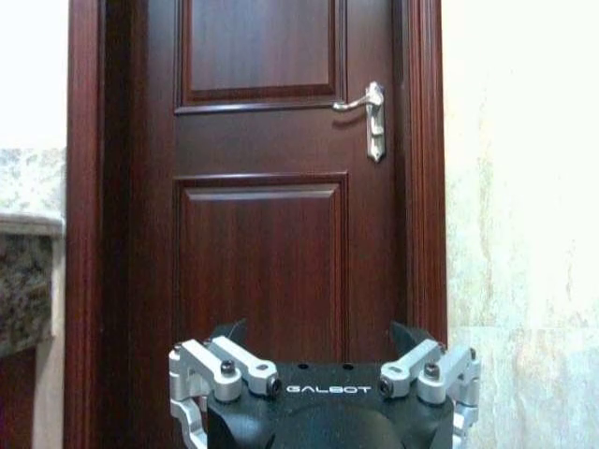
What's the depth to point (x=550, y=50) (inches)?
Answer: About 24.7 inches
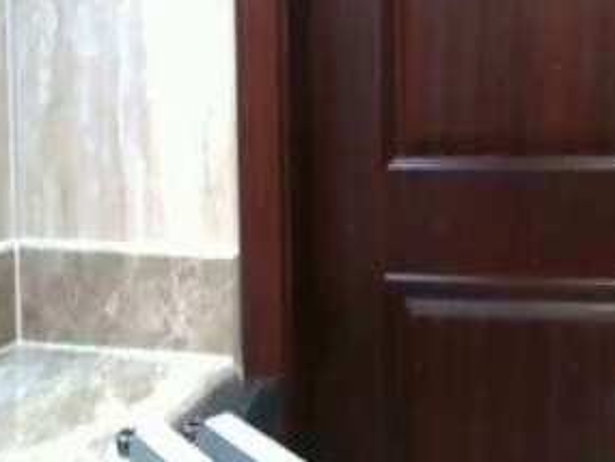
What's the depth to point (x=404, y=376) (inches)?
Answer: About 43.0 inches
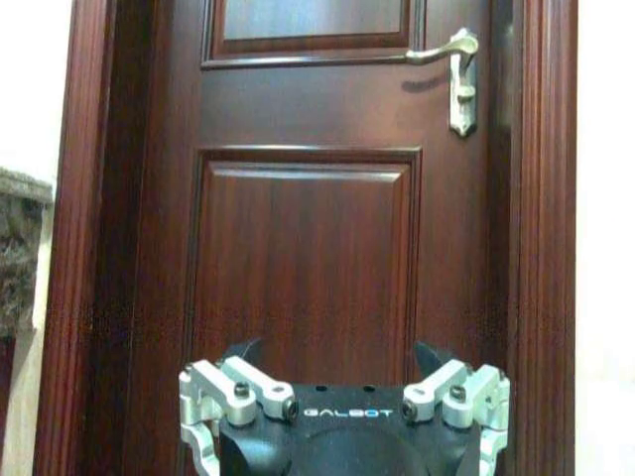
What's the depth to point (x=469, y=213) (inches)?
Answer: About 21.9 inches
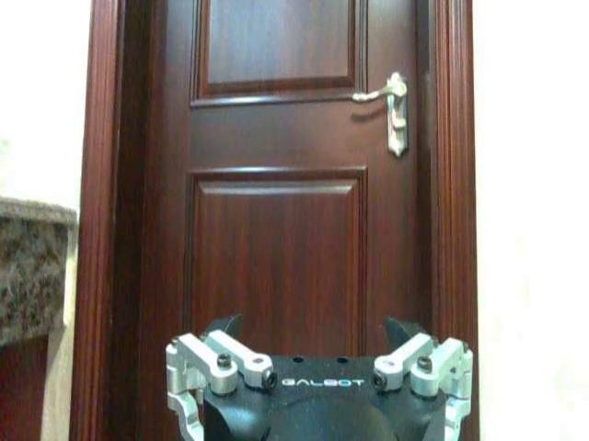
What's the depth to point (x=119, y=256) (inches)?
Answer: About 26.6 inches
